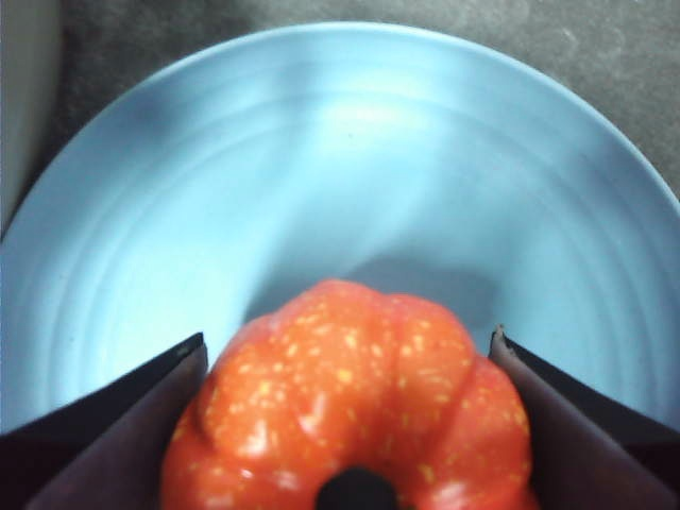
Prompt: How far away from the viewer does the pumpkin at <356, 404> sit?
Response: About 8.4 cm.

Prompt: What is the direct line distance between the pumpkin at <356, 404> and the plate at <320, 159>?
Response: About 8.8 cm.

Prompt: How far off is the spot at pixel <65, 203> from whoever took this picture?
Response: About 13.6 cm.

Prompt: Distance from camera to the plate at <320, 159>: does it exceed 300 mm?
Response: Nope.

